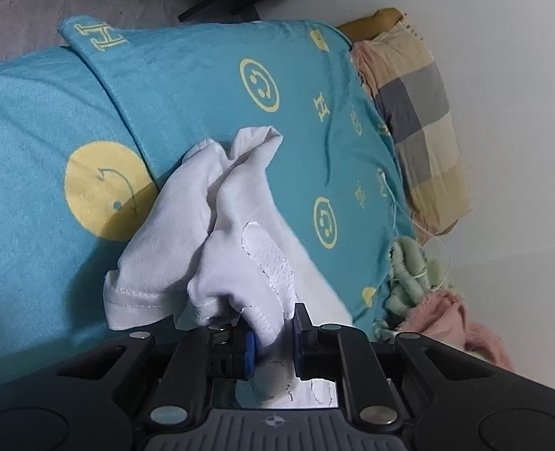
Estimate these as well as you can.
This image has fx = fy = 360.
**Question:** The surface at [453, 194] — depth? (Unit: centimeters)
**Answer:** Somewhere near 112 cm.

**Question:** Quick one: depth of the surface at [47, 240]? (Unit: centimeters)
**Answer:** Estimated at 16 cm.

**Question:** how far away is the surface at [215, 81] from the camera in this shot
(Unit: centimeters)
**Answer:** It's roughly 33 cm from the lens.

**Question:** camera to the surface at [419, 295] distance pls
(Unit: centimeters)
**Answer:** Roughly 75 cm.

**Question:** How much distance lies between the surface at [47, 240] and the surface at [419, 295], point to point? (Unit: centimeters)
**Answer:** About 75 cm apart.

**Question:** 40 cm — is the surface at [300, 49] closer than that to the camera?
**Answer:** no

